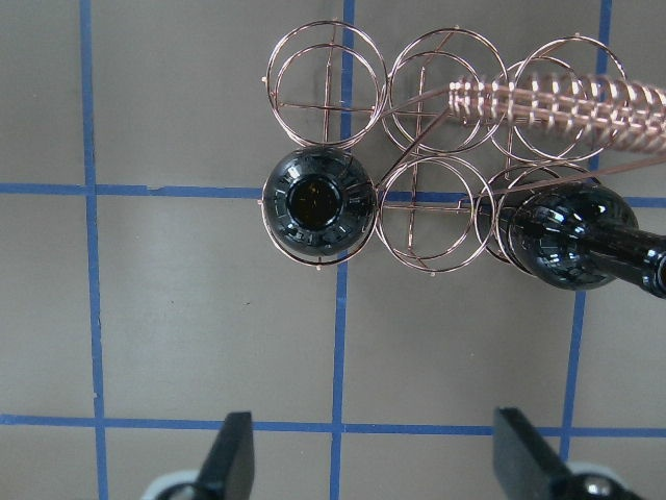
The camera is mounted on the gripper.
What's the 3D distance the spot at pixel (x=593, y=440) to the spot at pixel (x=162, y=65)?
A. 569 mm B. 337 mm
A. 569 mm
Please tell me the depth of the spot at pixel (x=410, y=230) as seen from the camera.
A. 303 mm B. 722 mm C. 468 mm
C. 468 mm
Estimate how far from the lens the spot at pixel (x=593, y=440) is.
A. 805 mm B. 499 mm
B. 499 mm
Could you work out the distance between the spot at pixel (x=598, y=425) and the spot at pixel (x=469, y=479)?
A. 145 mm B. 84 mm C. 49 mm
A. 145 mm
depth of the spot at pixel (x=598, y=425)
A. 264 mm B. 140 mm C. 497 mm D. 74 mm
C. 497 mm
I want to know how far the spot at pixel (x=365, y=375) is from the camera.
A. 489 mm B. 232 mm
A. 489 mm
